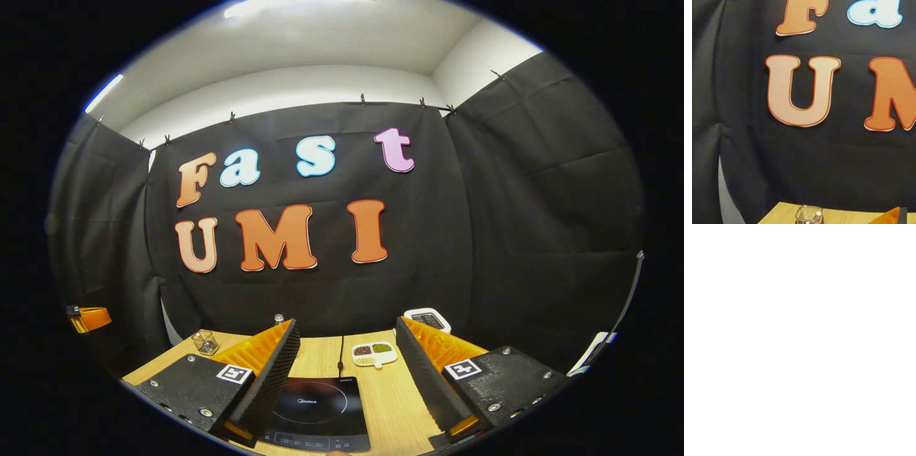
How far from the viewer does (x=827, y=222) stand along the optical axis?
742 mm

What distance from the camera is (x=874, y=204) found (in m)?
0.90

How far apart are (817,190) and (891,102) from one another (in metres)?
0.54

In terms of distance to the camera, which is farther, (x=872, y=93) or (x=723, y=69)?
(x=723, y=69)

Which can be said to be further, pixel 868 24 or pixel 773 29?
pixel 773 29

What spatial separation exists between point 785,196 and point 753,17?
2.974 feet

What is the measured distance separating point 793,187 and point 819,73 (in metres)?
0.58

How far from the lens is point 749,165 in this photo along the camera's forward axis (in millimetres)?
1054

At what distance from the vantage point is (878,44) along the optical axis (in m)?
0.79

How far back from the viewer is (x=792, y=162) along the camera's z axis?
3.257 ft

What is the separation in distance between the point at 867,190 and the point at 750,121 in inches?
23.51

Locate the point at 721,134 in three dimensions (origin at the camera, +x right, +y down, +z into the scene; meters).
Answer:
(-0.380, 0.114, 0.997)

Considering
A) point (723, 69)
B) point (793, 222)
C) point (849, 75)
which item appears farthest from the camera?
point (723, 69)

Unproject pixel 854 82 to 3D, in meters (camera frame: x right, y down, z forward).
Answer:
(0.184, -0.125, 0.842)

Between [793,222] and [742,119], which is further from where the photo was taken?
[742,119]

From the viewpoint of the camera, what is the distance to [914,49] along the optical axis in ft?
2.44

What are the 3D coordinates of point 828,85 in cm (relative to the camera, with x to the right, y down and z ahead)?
(9.3, -11.5, 87.6)

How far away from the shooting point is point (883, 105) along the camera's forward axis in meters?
0.82

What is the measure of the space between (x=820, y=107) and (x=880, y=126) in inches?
9.60

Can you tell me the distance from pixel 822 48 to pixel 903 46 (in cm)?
30.7

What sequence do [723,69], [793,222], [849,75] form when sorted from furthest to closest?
[723,69]
[849,75]
[793,222]

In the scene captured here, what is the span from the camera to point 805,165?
97.6 centimetres

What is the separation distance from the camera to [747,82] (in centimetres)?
101.3
